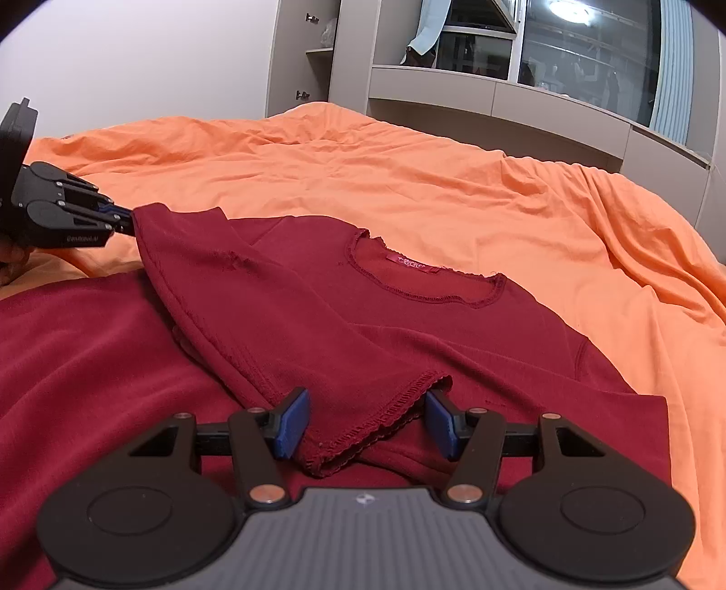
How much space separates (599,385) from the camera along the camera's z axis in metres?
0.213

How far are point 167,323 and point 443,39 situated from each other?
97.93 inches

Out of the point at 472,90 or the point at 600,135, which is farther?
the point at 472,90

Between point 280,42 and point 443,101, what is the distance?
41.02 inches

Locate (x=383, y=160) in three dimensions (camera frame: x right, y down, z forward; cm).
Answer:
(4.1, -38.7, 78.5)

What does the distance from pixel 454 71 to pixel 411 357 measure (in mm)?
1676

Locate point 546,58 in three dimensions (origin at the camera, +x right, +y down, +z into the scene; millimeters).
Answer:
(1217, -1733, 1532)

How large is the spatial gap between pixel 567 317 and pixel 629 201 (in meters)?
0.438

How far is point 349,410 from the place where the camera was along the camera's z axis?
137 mm

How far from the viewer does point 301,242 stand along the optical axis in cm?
33.9

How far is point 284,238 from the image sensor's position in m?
0.345

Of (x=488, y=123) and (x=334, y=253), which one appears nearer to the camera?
(x=334, y=253)

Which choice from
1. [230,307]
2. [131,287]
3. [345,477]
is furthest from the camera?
[131,287]

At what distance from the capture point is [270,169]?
68.7 cm

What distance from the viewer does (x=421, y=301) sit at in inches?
10.78

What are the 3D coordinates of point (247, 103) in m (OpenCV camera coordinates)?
(-0.675, -1.190, 1.536)

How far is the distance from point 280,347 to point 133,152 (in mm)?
765

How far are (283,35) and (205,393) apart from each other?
7.057 ft

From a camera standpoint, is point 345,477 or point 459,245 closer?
point 345,477

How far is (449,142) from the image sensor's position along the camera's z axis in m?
0.860

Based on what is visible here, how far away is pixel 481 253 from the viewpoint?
0.389 m

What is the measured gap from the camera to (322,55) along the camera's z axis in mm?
1704

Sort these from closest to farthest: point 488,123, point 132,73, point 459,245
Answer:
1. point 459,245
2. point 132,73
3. point 488,123
